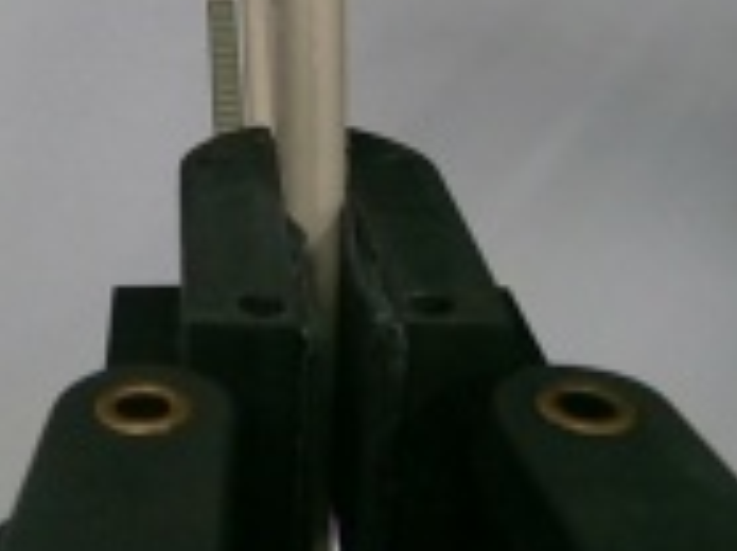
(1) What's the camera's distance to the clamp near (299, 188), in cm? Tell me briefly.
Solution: The camera sees the clamp near (299, 188) at a depth of 9 centimetres.
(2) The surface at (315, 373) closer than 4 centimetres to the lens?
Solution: No.
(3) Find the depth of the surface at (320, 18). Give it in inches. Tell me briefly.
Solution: The surface at (320, 18) has a depth from the camera of 4 inches.
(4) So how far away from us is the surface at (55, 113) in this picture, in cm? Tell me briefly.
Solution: Along the camera's viewing axis, the surface at (55, 113) is 42 centimetres out.
